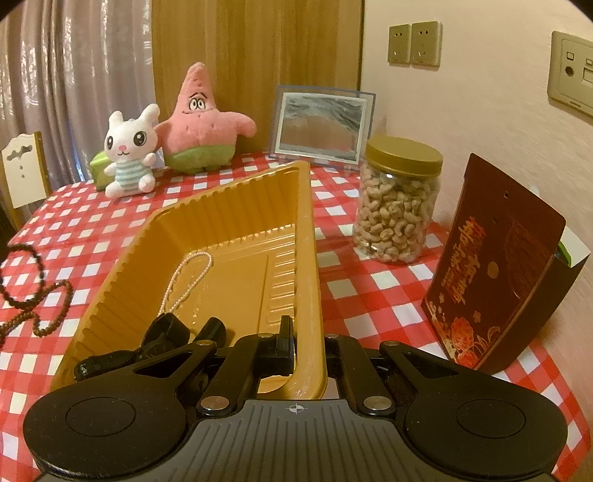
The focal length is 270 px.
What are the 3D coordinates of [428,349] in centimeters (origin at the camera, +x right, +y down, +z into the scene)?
(12.5, 8.8, 23.0)

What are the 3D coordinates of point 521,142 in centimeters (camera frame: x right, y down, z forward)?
(26.3, -13.3, 22.2)

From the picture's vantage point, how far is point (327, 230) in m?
0.387

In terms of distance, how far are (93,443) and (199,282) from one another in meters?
0.234

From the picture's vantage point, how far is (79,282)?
29.3 centimetres

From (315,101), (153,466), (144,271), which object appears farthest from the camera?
(315,101)

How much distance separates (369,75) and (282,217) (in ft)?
1.637

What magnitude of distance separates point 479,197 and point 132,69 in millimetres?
1607

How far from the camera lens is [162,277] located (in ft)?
0.858

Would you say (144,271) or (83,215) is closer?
(144,271)

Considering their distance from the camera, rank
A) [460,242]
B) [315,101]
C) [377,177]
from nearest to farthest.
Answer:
[460,242] → [377,177] → [315,101]

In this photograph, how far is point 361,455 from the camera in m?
0.040

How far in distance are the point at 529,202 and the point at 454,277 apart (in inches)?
4.04

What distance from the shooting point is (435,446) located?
0.128ft

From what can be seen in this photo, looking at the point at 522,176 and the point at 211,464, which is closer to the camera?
the point at 211,464

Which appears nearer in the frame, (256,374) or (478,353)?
(256,374)

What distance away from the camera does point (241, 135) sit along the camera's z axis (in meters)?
0.611

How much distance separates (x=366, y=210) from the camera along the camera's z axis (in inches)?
12.49

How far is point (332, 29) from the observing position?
0.489 meters

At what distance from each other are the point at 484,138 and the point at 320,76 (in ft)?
1.444

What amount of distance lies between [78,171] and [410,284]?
1.781 metres

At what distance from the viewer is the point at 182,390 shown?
0.061 m

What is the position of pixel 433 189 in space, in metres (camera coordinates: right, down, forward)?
(0.155, -0.075, 0.278)
